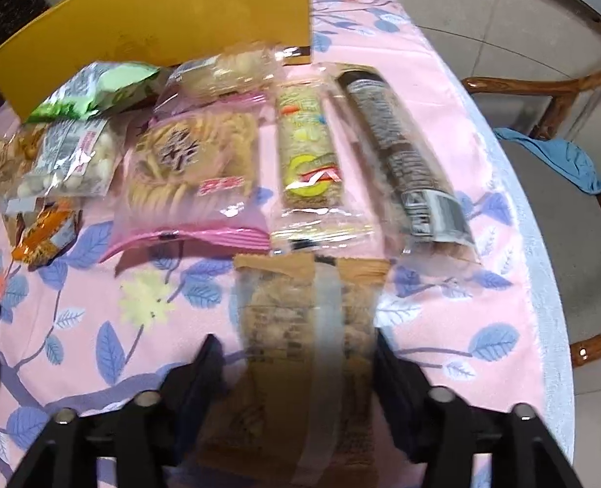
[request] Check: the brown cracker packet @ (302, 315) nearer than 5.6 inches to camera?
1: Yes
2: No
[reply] 1
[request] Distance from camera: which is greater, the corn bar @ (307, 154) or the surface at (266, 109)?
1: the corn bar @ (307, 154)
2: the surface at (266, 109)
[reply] 2
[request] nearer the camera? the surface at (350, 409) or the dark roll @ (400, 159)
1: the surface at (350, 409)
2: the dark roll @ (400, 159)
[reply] 1
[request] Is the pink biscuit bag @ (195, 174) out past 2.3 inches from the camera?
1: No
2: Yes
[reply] 2
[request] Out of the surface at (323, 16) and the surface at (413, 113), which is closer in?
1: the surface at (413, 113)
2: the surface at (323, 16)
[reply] 1
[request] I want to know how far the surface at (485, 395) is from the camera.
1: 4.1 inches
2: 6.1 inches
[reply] 1
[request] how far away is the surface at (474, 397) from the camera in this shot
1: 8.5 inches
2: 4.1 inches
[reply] 2
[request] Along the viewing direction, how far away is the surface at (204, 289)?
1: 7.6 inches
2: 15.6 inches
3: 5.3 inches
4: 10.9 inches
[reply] 3
